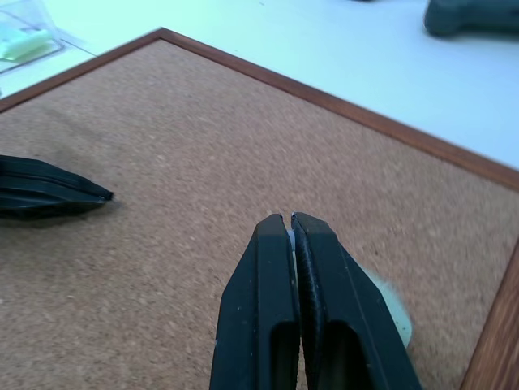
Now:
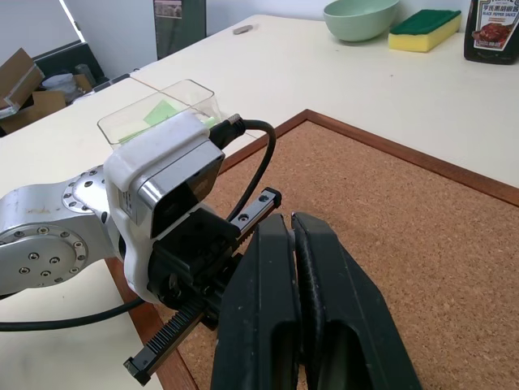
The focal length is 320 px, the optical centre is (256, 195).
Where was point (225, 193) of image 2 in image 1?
[46, 114]
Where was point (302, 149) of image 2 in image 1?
[150, 67]
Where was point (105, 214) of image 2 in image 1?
out of view
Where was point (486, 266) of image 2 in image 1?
[313, 174]
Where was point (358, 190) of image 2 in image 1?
[201, 107]
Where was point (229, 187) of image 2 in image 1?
[54, 107]
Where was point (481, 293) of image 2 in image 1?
[304, 198]
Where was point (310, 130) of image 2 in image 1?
[162, 49]
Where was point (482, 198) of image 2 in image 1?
[321, 113]
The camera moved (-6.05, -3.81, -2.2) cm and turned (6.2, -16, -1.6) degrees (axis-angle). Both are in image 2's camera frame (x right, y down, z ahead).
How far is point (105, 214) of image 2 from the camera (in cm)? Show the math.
Match in image 1: out of view, so can't triangulate
Depth ≈ 19.6 cm
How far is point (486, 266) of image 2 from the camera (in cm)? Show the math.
Match in image 1: (313, 174)
Lens distortion: small
Without the rotation = (313, 174) rotated by (-6.2, 16, 1.6) degrees = (413, 212)
Shift in x = 413 − 486 = -73 px
Pixels from centre = 413 − 256 = 157 px
Depth = (focal length × move right − pixels from centre × move ahead) ÷ shift = (320 × (-6.05) − 157 × (-2.2)) ÷ (-73) = (-1936 − (-345.4)) ÷ (-73) = -1590.6 ÷ (-73) = 21.8 cm
